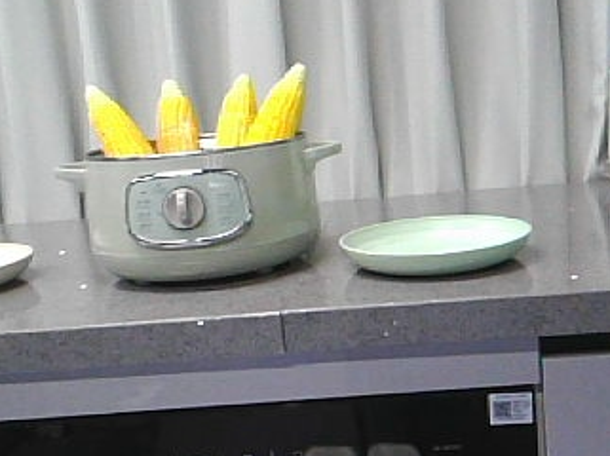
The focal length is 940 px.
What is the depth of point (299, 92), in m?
1.04
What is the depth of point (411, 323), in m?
0.84
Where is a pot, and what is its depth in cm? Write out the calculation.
Location: (208, 213)
Opposite edges: (87, 224), (313, 194)
Size in pixels = sqrt((313 - 87)^2 + (224 - 194)^2) = 228 px
True size ≈ 23.7 cm
Depth = focal length * true size / size in pixels = 940 * 23.7 / 228 = 97.7 cm
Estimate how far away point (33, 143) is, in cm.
147.2
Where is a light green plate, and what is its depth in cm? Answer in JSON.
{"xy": [432, 234], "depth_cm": 105.6}
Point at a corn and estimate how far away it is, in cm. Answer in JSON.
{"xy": [120, 133], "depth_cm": 102.5}
